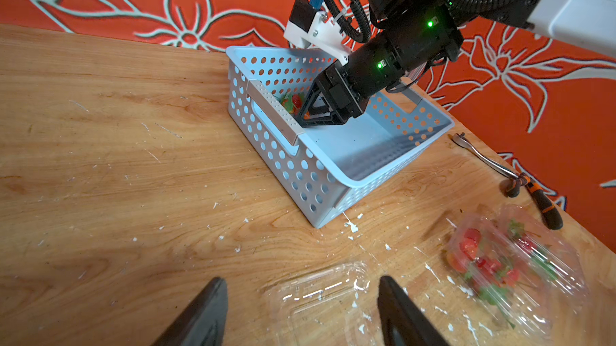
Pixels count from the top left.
Please estimate how far the container at <329, 164> lies ahead of the gripper tips along its pointing axis. Give it in inches.
Answer: around 4.0 inches
Tell me which way, left or right, the TCP should go for the container at <329, 164>.
Answer: right
